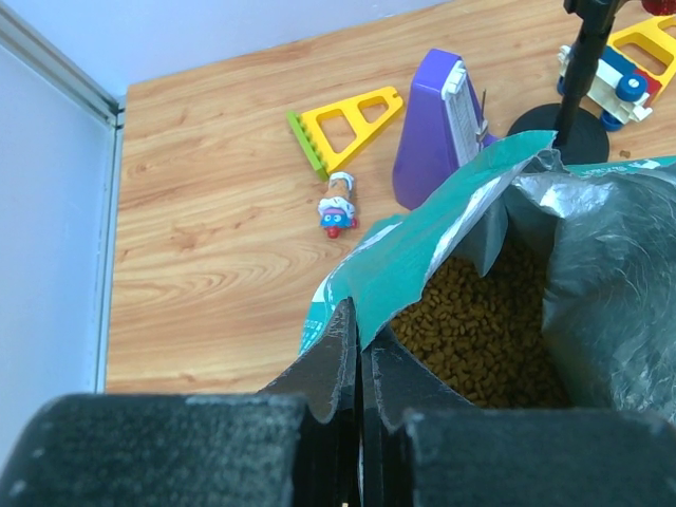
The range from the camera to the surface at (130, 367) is 55.6 cm.
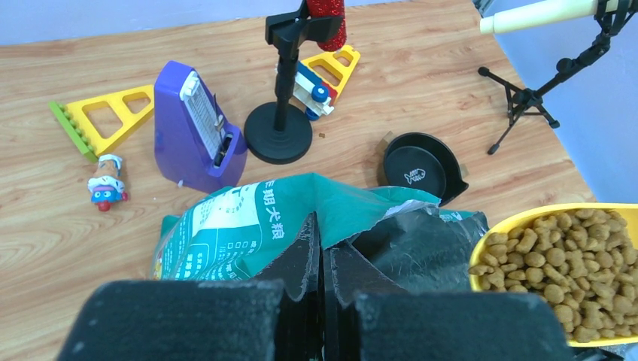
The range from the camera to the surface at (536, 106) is 61.0 cm.
